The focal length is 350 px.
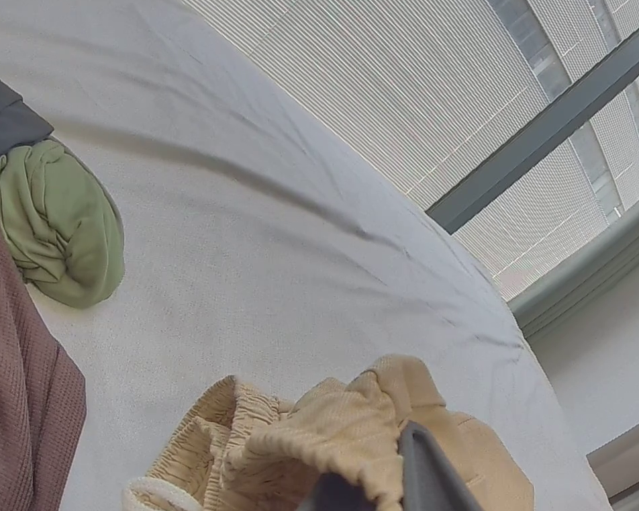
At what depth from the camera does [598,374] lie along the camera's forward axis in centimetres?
152.1

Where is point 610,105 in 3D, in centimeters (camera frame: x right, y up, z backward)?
(124.1, 66.1, -110.1)

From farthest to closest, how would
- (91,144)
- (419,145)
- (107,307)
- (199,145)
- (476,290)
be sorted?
(419,145), (476,290), (199,145), (91,144), (107,307)

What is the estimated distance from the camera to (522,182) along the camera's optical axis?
1.33 meters

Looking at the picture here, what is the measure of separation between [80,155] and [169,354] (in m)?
0.21

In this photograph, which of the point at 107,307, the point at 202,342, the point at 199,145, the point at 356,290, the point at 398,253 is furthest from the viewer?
the point at 398,253

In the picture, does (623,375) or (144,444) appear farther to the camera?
(623,375)

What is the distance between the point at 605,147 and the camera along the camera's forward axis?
48.55 inches

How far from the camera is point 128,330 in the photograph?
24.8 centimetres

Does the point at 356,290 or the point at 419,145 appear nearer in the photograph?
the point at 356,290

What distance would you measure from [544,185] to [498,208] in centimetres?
24.7

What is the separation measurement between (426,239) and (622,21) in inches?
53.13

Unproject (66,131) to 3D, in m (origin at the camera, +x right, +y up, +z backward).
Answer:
(-0.255, 0.117, -0.302)

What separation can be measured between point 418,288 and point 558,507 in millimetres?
539

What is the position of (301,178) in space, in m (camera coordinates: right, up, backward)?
(-0.036, 0.142, -0.645)

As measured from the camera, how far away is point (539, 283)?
5.353 feet

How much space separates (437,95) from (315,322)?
3.738 feet

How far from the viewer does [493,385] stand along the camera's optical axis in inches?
26.14

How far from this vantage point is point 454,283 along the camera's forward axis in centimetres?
95.5

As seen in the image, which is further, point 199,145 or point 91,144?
point 199,145

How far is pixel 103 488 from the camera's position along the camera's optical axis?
0.17 m

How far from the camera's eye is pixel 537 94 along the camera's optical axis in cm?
118.9

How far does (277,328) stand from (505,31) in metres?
1.34
